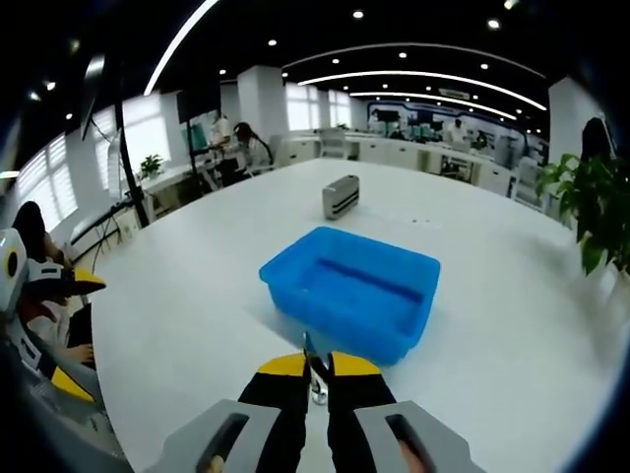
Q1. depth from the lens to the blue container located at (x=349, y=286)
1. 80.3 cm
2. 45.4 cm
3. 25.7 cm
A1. 3

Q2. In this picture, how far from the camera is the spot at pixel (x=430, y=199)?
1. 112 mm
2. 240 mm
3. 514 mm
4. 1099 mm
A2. 3

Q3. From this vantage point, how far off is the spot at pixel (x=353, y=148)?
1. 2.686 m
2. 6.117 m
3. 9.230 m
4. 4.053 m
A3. 1

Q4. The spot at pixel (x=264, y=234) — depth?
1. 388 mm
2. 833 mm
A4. 1

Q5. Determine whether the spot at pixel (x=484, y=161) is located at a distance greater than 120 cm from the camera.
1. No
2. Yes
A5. 2

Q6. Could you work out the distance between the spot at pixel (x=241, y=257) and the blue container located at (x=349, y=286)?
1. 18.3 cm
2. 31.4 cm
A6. 1

